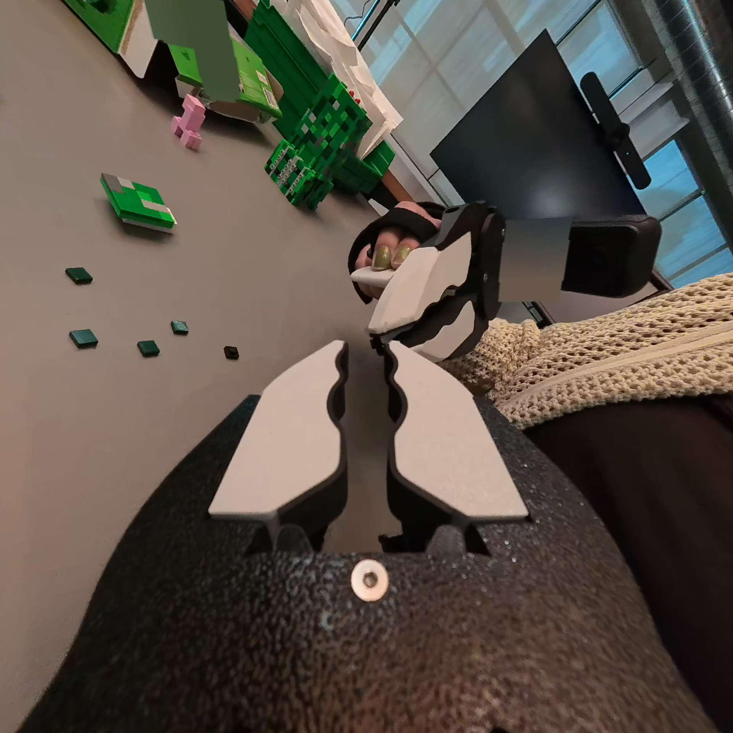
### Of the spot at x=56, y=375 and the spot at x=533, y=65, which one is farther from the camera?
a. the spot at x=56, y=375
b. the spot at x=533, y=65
b. the spot at x=533, y=65

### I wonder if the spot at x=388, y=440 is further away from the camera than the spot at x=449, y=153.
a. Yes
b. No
b. No

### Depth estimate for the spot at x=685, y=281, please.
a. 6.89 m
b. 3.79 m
b. 3.79 m

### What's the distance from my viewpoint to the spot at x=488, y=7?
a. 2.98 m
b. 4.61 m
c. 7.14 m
a. 2.98 m

